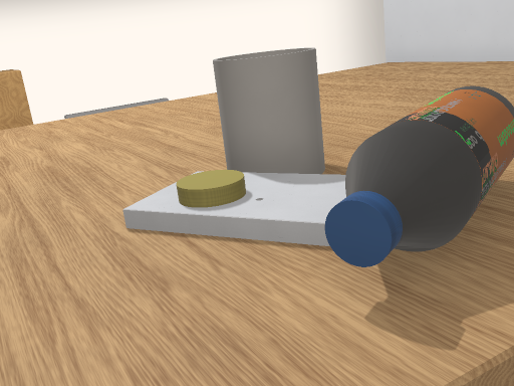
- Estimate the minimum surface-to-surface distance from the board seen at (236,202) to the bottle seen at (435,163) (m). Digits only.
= 0.009
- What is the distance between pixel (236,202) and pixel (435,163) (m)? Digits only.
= 0.140
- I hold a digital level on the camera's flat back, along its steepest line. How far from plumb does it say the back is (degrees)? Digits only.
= 17
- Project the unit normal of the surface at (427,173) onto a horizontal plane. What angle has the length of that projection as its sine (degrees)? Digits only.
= 53
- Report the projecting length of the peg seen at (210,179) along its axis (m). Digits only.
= 0.012
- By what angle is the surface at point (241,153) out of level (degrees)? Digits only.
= 90
